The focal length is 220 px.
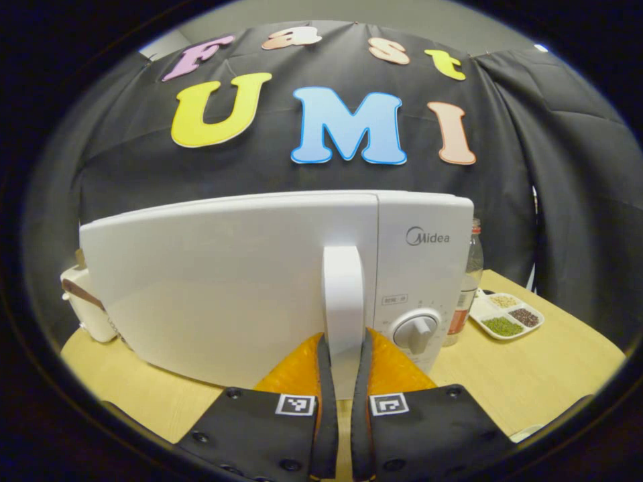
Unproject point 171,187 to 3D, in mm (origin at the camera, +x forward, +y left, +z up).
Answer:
(551, 497, 198)

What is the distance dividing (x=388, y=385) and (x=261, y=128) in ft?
2.383

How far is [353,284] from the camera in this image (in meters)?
0.112

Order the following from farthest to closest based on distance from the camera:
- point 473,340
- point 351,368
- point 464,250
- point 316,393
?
point 473,340 → point 464,250 → point 351,368 → point 316,393

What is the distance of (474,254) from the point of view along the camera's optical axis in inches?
9.53

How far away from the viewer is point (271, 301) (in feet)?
0.485

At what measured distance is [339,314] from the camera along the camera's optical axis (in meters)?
0.108

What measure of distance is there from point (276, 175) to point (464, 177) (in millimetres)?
712

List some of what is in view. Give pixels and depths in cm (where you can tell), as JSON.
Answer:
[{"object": "clear bottle", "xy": [470, 281]}, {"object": "white microwave", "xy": [216, 287], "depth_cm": 14.5}, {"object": "wooden table", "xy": [538, 375]}, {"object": "white container", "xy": [86, 308]}]

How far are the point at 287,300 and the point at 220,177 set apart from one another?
1.944 ft

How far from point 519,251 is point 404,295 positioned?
96.2 centimetres

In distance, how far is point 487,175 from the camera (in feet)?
2.177

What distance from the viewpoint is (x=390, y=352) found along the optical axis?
0.338 feet

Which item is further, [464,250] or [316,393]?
[464,250]

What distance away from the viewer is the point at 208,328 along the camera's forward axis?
15.6cm

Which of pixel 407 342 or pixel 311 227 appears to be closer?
pixel 311 227

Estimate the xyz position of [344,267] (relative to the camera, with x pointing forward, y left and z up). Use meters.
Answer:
(0.119, -0.013, -0.017)

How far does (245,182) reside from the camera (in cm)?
60.6
